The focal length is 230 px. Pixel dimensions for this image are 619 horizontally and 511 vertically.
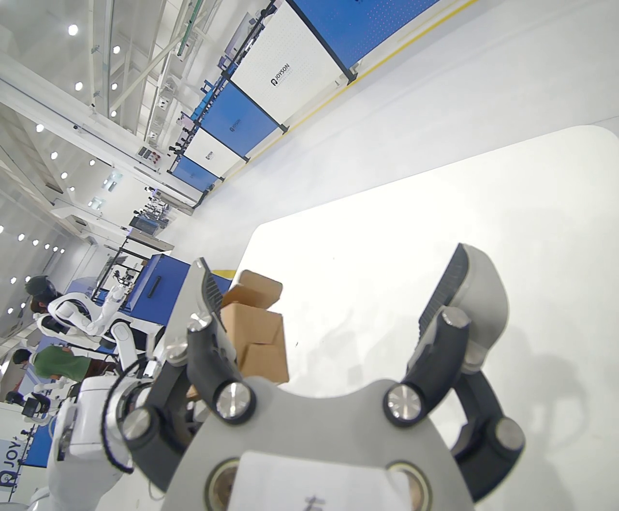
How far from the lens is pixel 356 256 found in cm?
50.2

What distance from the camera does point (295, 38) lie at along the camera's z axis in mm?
2600

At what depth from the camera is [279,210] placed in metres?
2.575

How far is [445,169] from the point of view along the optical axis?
44.3 cm

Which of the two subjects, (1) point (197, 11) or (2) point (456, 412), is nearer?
(2) point (456, 412)

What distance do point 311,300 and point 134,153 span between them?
20.779 feet

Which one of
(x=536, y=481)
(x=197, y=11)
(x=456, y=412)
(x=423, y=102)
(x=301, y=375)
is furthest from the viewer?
(x=197, y=11)

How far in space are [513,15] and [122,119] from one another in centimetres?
746.9

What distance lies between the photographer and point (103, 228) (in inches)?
198.86

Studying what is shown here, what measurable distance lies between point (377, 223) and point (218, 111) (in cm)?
445.8

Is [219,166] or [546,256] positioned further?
[219,166]

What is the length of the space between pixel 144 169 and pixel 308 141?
4280mm

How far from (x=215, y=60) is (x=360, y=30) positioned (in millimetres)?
3377

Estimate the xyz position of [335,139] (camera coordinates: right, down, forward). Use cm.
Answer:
(20.0, -110.3, 244.7)

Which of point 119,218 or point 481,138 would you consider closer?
point 481,138

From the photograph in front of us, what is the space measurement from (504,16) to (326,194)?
1792mm

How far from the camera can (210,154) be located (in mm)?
4835

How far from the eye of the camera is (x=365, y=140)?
2.035 metres

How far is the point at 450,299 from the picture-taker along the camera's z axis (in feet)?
0.257

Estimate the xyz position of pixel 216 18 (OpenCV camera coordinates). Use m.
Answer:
(-1.783, -3.931, 3.788)

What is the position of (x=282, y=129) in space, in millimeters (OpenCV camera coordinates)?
(-596, -1949, 3947)

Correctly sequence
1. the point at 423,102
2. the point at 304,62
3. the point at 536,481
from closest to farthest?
the point at 536,481 < the point at 423,102 < the point at 304,62

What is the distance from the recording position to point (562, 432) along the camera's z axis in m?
0.199
